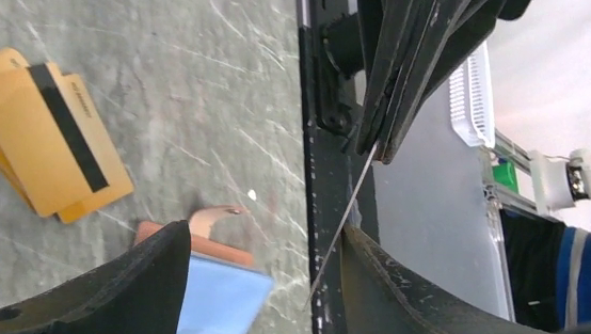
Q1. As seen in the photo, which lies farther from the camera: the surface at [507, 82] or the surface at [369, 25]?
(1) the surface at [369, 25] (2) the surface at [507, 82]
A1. (2)

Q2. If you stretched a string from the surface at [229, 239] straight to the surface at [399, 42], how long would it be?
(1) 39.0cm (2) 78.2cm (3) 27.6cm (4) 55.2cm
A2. (3)

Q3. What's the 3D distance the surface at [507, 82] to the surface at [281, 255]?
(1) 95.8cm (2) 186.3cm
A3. (2)

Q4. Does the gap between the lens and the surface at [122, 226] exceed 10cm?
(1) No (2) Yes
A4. (2)

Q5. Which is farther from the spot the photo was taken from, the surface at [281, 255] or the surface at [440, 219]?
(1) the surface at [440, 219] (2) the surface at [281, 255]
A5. (1)

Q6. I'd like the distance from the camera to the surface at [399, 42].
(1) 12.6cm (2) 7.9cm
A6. (1)

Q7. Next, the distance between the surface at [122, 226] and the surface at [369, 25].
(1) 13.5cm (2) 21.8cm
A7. (2)

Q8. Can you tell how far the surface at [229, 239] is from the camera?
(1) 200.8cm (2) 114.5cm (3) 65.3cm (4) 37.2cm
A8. (4)

